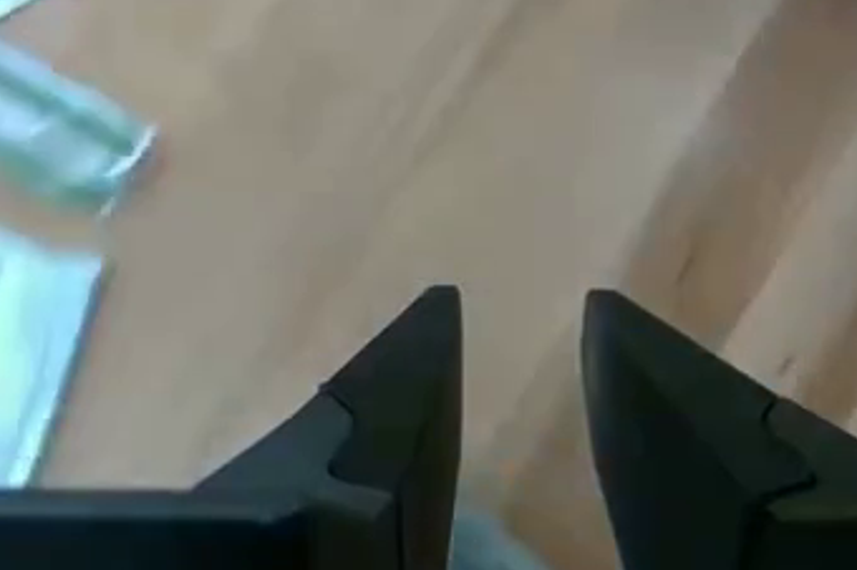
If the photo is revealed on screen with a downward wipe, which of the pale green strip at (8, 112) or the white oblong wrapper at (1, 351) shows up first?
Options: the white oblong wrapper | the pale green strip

the pale green strip

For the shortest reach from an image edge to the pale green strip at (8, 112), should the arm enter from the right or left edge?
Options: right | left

left

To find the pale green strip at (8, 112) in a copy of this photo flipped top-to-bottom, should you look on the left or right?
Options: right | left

left

